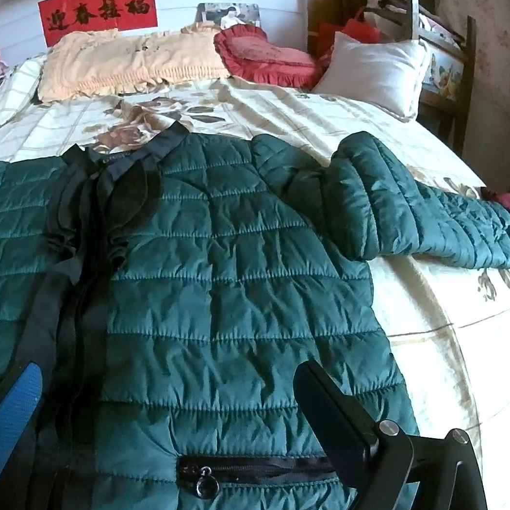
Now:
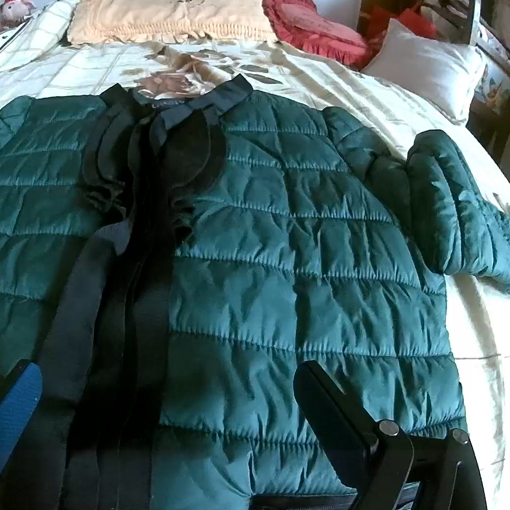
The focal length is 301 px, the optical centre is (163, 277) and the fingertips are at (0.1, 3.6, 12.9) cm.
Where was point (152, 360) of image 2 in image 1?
[95, 356]
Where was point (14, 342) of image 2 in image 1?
out of view
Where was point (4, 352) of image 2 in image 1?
out of view
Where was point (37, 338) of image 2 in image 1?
[14, 347]
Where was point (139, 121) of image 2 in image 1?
[90, 177]
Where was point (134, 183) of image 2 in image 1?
[82, 228]
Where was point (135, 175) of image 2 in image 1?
[84, 222]
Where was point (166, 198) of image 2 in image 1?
[106, 237]
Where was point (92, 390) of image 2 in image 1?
[57, 382]
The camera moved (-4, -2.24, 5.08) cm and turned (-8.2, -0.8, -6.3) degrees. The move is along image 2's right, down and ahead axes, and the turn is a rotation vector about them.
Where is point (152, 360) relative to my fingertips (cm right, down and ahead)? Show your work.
Match in image 1: (95, 356)
Lens distortion: small
Without the rotation = (95, 356) rotated by (8.2, 0.8, 6.3) degrees = (95, 304)
Disparity in x = 95 − 152 = -57 px
Pixels from centre = 95 − 163 = -68 px
Depth = (focal length × move right − pixels from centre × move ahead) / disparity = (301 × (-4) − (-68) × 5.08) / (-57) = (-1204 − (-345.44)) / (-57) = -858.56 / (-57) = 15.1 cm
Right of the camera ≈ -0.5 cm
Down from the camera ≈ 4.3 cm
From the fingertips = (right, down, depth) − fingertips = (-0.5, 4.3, 15.1) − (0.1, 3.6, 12.9) = (-0.6, 0.7, 2.2) cm
Between the fingers? no
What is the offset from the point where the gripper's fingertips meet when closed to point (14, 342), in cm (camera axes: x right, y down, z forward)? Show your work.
Match in image 1: out of view, so can't triangulate
Depth by eye ≈ 14.5 cm
Right of the camera ≈ -8.0 cm
Down from the camera ≈ 3.5 cm
From the fingertips = (right, down, depth) − fingertips = (-8.0, 3.5, 14.5) − (0.1, 3.6, 12.9) = (-8.1, -0.1, 1.6) cm
Between the fingers? no
